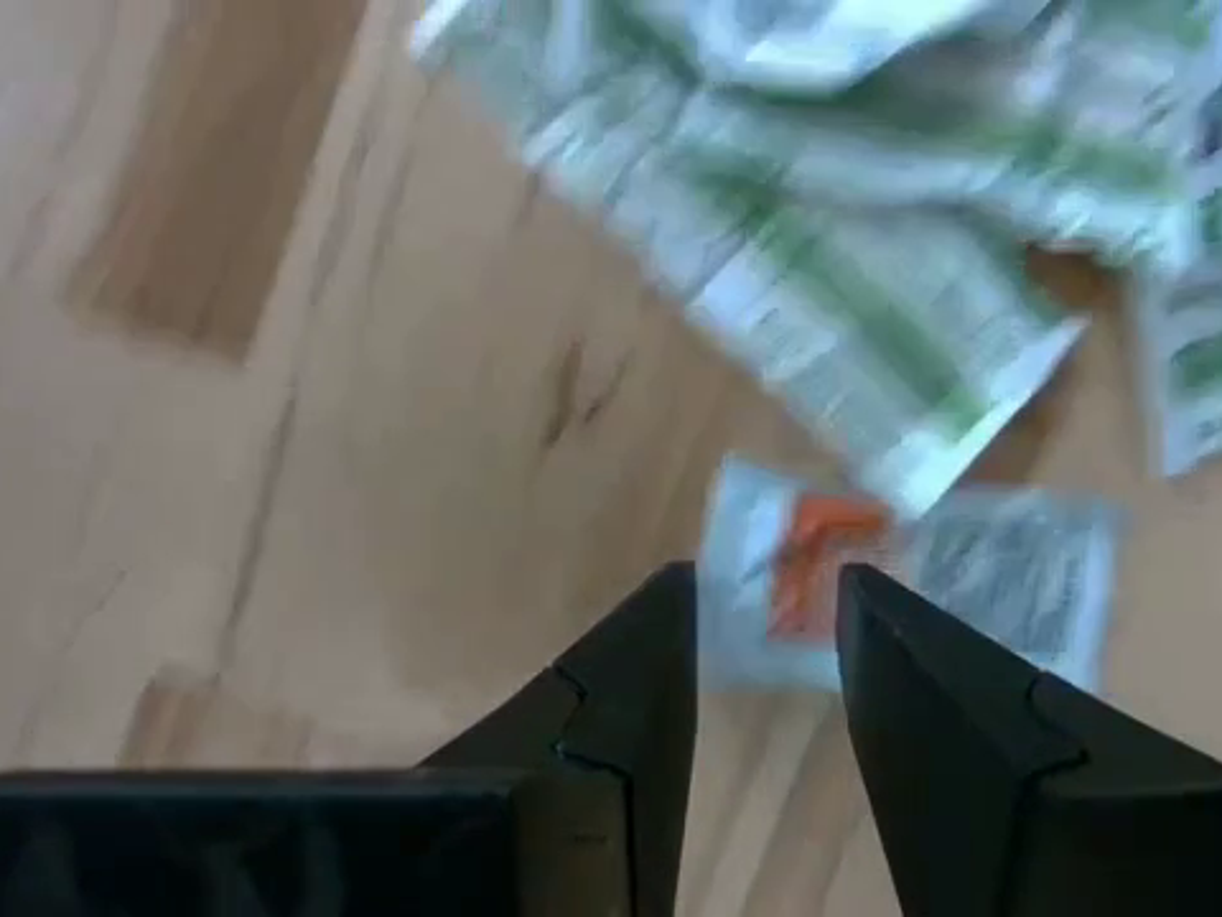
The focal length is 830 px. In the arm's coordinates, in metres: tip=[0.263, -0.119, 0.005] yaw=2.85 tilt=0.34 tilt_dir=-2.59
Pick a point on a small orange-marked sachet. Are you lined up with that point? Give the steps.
Small orange-marked sachet: at (818, 566)
Going straight down, the gripper lands at: (752, 598)
Offset right in the picture ~ 0.010 m
Offset up in the picture ~ 0.005 m
Picture right, in the arm's axes = (cos(yaw), sin(yaw)) = (cos(2.85), sin(2.85)) = (-0.958, 0.287)
Picture up, in the arm's axes = (-sin(yaw), cos(yaw)) = (-0.287, -0.958)
Move = offset right * picture right + offset up * picture up = 0.010 * (-0.958, 0.287) + 0.005 * (-0.287, -0.958) = (-0.011, -0.002) m
New position = tip + move = (0.263, -0.119) + (-0.011, -0.002) = (0.252, -0.121) m
Length of the move = sqrt((-0.011)**2 + (-0.002)**2) = 0.011 m
Lined up (within 0.02 m)? 0.011 < 0.02, so yes
